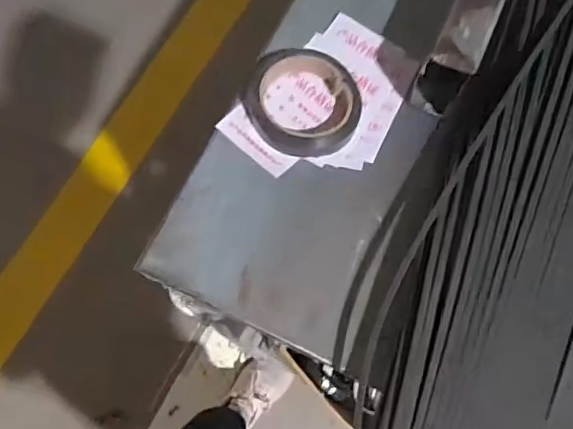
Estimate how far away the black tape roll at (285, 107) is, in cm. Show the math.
Edges: (241, 102), (362, 103)
Actual size ≈ 10.7 cm
Size in the image = √((362 - 241)² + (103 - 102)²) = 121 px
Focal length ≈ 520 px
Distance from the camera = focal length × actual size / size in the image = 520 × 10.7 / 121 = 46.0 cm
